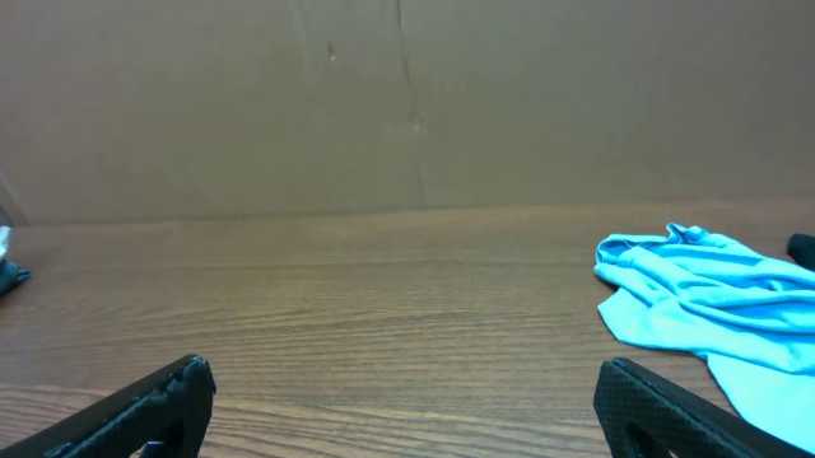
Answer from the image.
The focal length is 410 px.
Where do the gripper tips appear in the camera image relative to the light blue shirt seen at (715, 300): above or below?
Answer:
Below.
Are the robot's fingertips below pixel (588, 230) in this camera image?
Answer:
Yes.
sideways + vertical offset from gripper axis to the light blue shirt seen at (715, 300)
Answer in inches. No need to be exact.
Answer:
Right by 10 in and down by 5 in.
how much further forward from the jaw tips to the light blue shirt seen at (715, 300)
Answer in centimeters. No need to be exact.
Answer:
22 cm.
